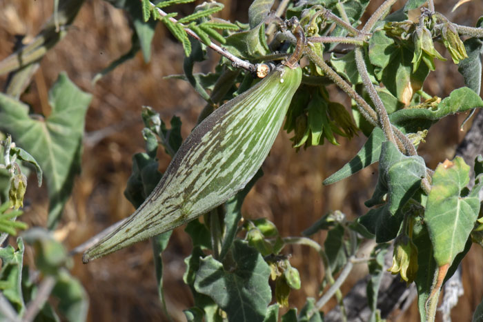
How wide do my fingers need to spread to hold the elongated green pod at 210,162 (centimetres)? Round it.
Approximately 2 centimetres
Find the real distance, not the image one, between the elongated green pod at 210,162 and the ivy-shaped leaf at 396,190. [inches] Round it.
Approximately 2 inches
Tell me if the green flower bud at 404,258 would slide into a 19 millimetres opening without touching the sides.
Yes
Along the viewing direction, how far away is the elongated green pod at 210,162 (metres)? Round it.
Approximately 0.26 metres
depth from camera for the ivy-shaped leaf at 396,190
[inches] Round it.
Approximately 10 inches
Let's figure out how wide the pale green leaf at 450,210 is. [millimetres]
Approximately 16 millimetres
